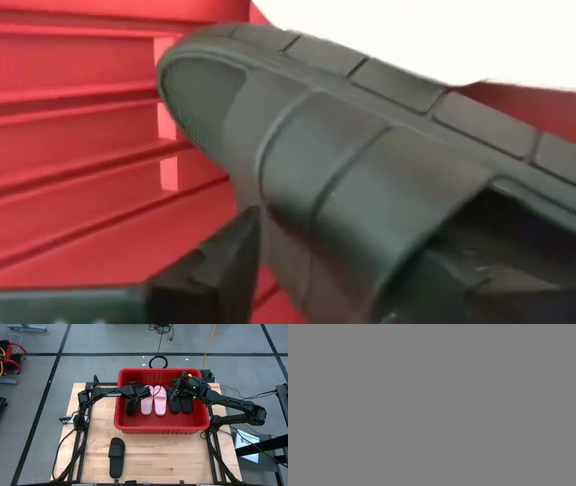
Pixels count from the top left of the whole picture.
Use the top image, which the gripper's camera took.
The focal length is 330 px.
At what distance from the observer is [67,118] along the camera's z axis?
141 mm

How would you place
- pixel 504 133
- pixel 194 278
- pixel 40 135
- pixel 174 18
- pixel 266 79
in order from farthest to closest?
pixel 174 18
pixel 40 135
pixel 266 79
pixel 504 133
pixel 194 278

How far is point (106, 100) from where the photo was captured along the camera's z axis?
15.1 centimetres

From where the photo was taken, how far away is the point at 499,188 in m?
0.080

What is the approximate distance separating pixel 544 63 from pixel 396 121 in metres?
0.056

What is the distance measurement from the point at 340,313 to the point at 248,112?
0.224ft

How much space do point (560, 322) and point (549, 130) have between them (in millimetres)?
105

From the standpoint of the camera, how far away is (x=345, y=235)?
0.083 meters

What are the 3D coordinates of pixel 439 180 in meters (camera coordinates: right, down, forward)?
(0.036, 0.004, 0.077)

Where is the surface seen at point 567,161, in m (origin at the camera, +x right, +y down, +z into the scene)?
(0.071, 0.000, 0.082)

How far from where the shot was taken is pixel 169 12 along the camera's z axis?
0.528ft

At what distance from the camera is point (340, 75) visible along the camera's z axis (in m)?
0.105

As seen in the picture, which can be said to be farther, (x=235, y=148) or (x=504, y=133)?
(x=235, y=148)

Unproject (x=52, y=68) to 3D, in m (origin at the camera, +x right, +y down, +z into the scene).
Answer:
(-0.096, -0.038, 0.130)

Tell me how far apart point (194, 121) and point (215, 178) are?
0.266ft

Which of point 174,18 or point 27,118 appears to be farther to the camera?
point 174,18

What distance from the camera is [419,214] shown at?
0.075 m

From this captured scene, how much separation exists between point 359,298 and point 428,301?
0.020 m

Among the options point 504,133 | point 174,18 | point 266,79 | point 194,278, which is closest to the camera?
point 194,278

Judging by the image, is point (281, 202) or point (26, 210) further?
point (26, 210)

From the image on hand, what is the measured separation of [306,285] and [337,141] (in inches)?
1.97

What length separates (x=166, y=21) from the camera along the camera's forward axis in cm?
16.1

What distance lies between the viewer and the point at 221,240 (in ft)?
0.255
